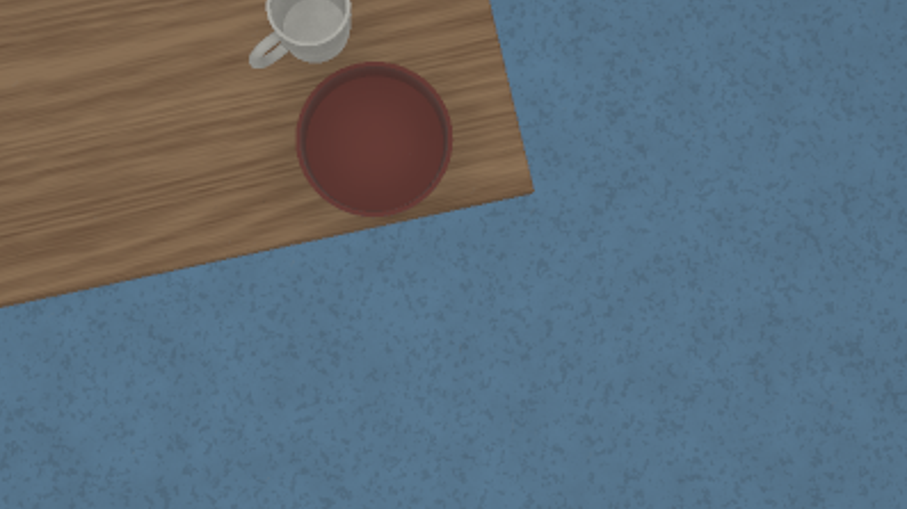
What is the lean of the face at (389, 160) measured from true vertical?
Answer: ~90 degrees
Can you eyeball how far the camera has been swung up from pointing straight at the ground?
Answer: ~4 degrees
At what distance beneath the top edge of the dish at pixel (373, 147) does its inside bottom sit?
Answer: ~28 mm
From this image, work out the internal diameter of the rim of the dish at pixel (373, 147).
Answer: ~134 mm
